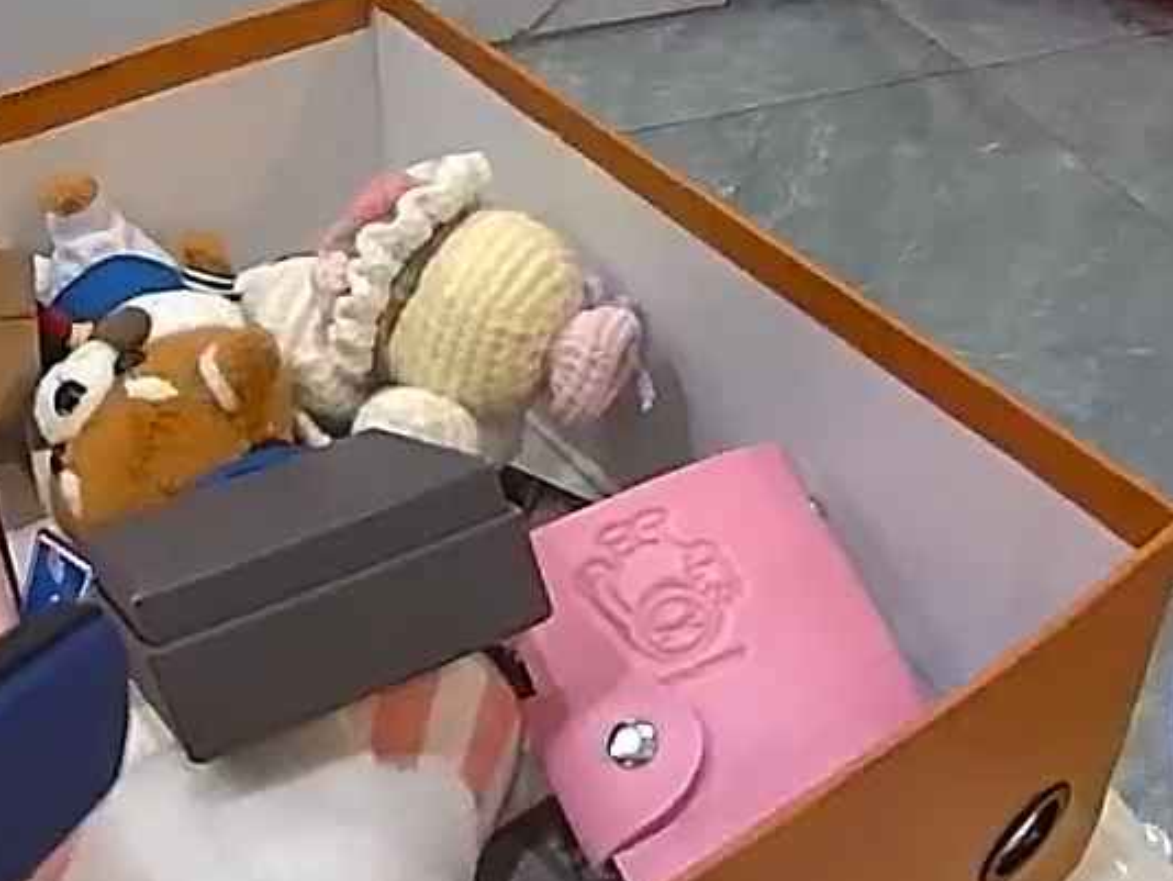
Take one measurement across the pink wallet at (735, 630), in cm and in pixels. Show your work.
True span ≈ 8.9 cm
Edges: (535, 744), (851, 566)
Span in pixels = sqrt((851 - 535)^2 + (744 - 566)^2) = 363 px
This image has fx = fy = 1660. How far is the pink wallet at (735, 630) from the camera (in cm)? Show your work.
Depth = focal length * true span / span in pixels = 1660 * 8.9 / 363 = 40.7 cm
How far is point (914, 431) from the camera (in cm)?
38.8
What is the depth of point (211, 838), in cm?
32.8
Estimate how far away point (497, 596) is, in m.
0.357
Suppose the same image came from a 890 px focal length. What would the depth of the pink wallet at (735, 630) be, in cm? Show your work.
Depth = focal length * true span / span in pixels = 890 * 8.9 / 363 = 21.8 cm
